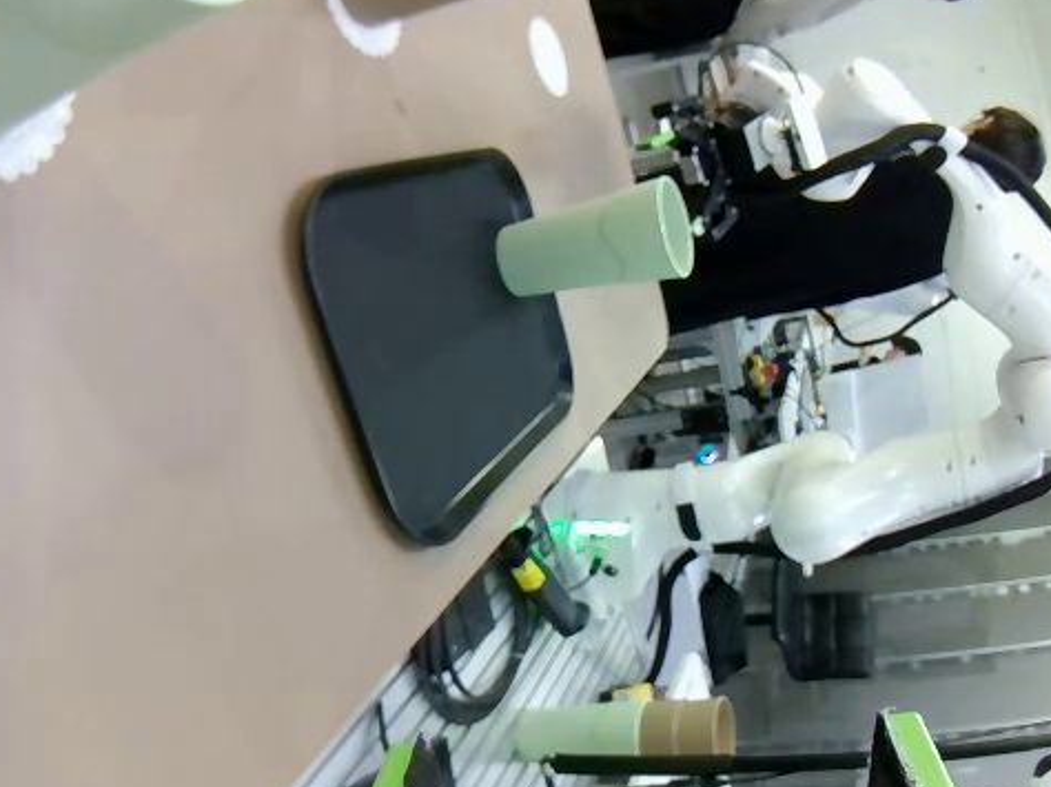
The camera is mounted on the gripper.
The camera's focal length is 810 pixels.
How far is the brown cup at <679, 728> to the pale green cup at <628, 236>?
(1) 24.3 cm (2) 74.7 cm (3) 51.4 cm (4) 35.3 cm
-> 3
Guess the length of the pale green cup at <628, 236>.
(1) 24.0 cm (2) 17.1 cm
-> 2
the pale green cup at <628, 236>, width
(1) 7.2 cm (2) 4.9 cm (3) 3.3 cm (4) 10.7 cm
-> 1
